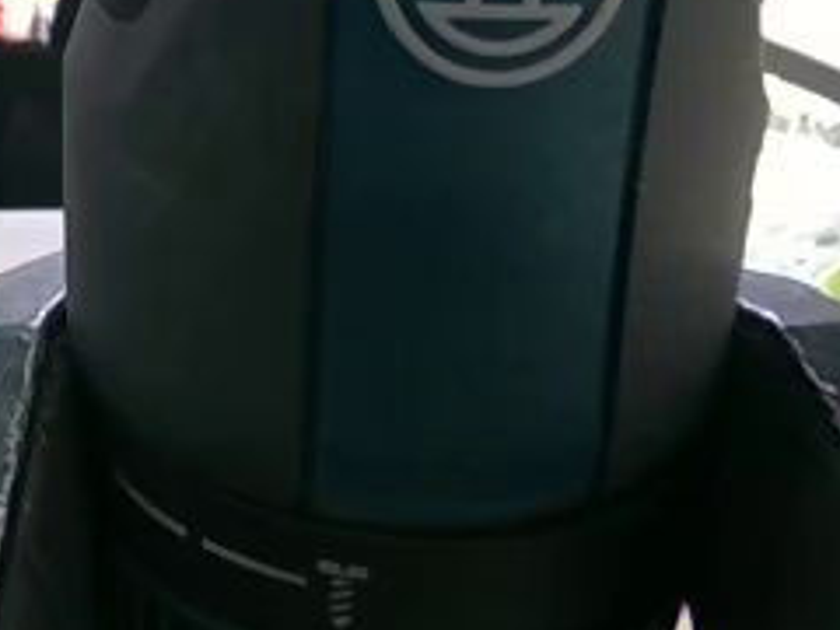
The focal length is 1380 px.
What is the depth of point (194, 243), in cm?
6.7
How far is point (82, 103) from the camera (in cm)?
7.1
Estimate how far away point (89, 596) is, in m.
0.080
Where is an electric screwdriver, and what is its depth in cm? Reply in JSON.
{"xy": [425, 5], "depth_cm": 6.1}
